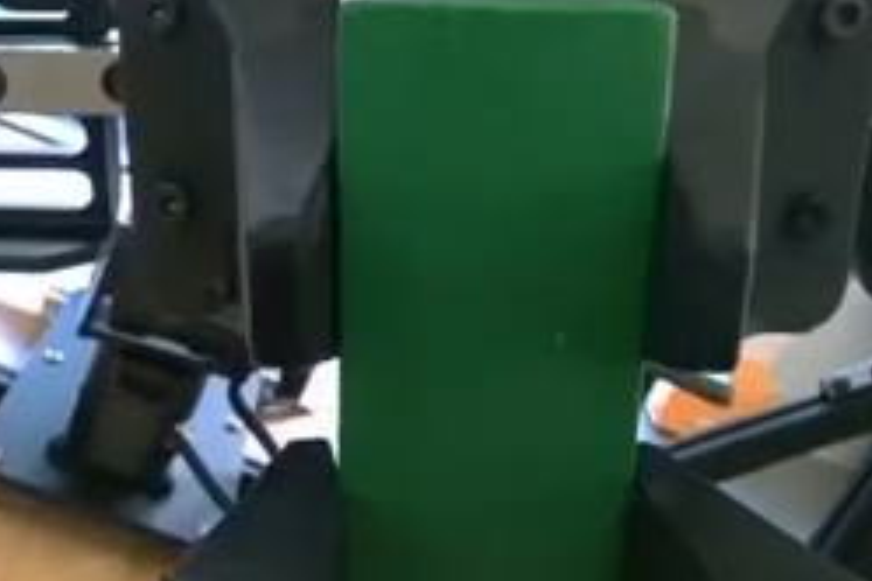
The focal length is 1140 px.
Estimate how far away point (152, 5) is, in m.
0.146
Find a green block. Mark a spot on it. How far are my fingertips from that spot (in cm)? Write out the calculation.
Where the fingertips would meet: pixel (486, 499), depth ≈ 11.0 cm
Green block: pixel (499, 82), depth ≈ 9.0 cm
Forward = object depth - fingertip depth = 9.0 - 11.0 = -2.0 cm
Right of the fingertips ≈ -0.1 cm
Down from the fingertips ≈ -3.6 cm
Straight-line distance = √(forward² + right² + down²) = √((-2.0)² + (-0.1)² + (-3.6)²) = 4.1 cm
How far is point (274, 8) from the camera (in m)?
0.143
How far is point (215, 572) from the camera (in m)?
0.076
